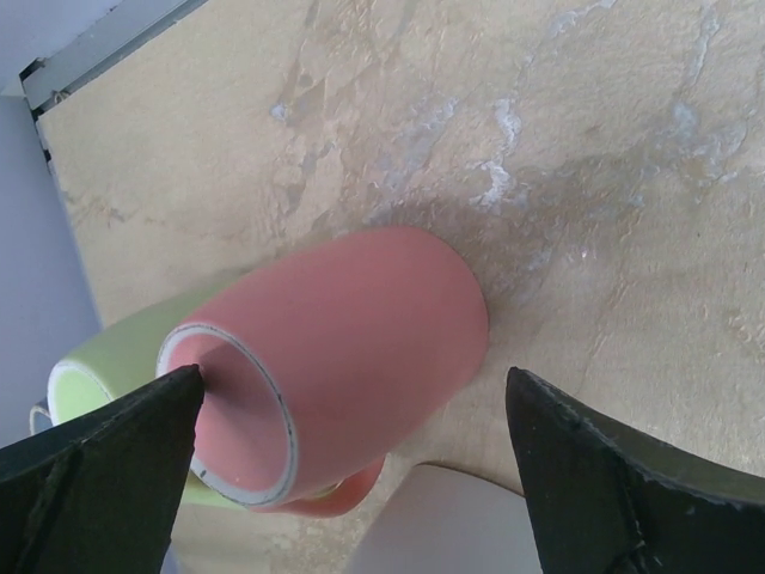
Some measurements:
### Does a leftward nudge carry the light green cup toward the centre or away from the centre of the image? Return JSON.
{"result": "away from the centre"}

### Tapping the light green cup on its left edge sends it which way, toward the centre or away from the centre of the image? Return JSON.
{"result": "toward the centre"}

